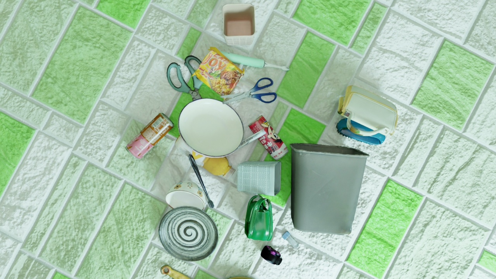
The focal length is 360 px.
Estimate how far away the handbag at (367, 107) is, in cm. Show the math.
Edges: (337, 111), (397, 111)
Physical size across the view ≈ 16.6 cm
Size in pixels = 397 - 337 = 60 px
Depth = focal length × physical size / size in pixels = 360 × 16.6 / 60 = 99.6 cm
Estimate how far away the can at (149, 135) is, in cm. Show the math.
Edges: (131, 154), (168, 117)
Physical size across the view ≈ 15.1 cm
Size in pixels = √((168 - 131)² + (154 - 117)²) = 52 px
Depth = focal length × physical size / size in pixels = 360 × 15.1 / 52 = 104.5 cm
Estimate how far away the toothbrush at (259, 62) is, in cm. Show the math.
Edges: (224, 56), (288, 69)
Physical size across the view ≈ 19.6 cm
Size in pixels = √((288 - 224)² + (69 - 56)²) = 65 px
Depth = focal length × physical size / size in pixels = 360 × 19.6 / 65 = 108.6 cm
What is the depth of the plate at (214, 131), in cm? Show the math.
Edges: (178, 127), (243, 127)
Physical size across the view ≈ 18.6 cm
Size in pixels = 243 - 178 = 65 px
Depth = focal length × physical size / size in pixels = 360 × 18.6 / 65 = 103.0 cm
